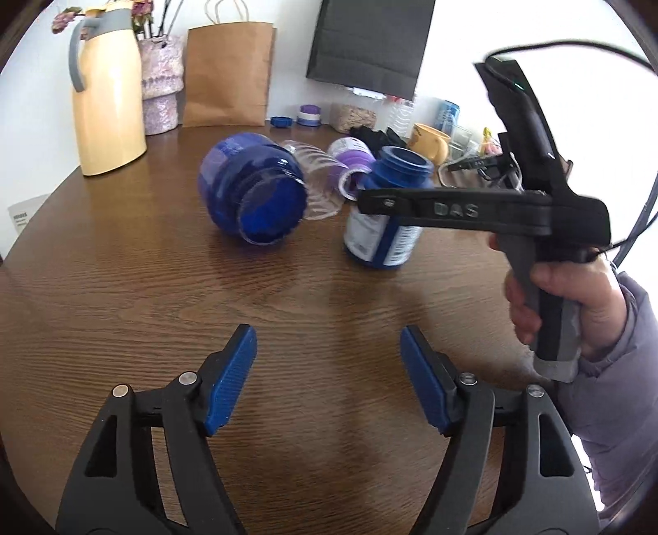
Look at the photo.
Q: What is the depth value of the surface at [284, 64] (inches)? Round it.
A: It's 19 in away.
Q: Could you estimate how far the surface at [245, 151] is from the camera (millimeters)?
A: Somewhere near 173 mm.
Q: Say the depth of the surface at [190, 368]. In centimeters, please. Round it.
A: The camera is 13 cm from the surface at [190, 368].
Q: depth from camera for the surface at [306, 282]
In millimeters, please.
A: 205 mm.
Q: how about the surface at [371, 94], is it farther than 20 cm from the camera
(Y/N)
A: Y.
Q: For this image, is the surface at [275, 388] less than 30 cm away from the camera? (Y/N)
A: Y.
